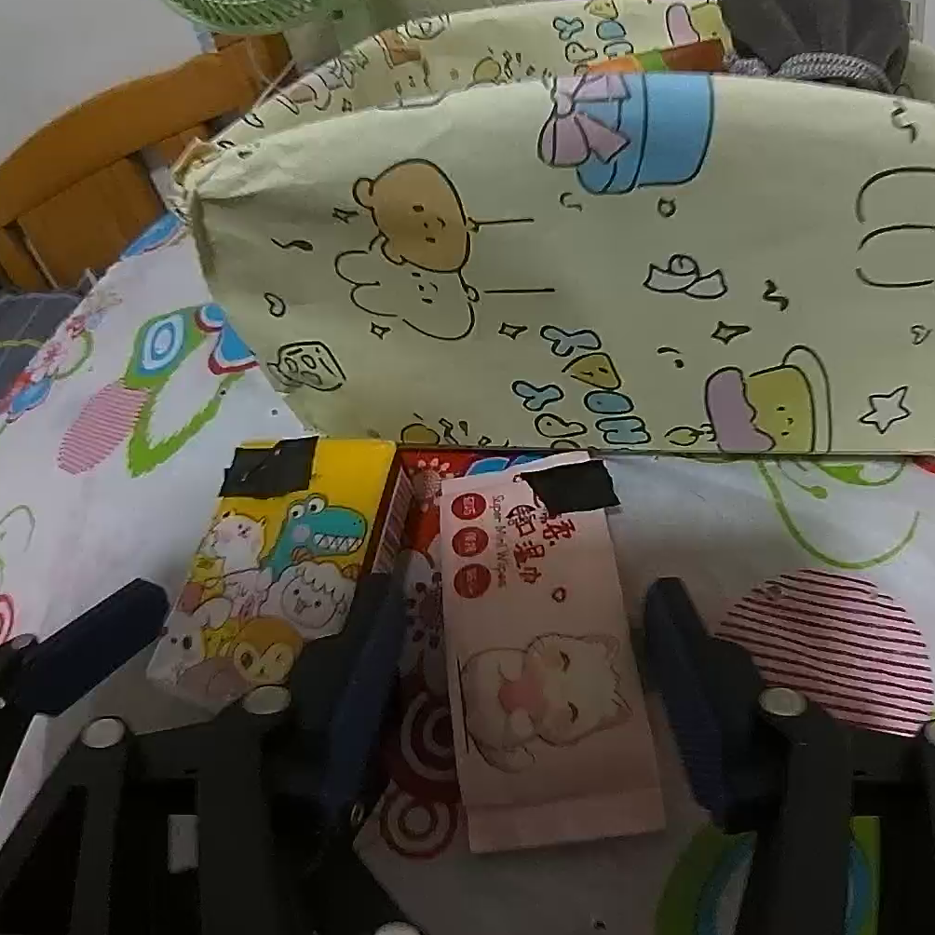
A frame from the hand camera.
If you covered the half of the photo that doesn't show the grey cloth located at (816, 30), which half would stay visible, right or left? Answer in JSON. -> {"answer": "right"}
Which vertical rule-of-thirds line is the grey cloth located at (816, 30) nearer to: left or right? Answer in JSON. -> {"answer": "right"}
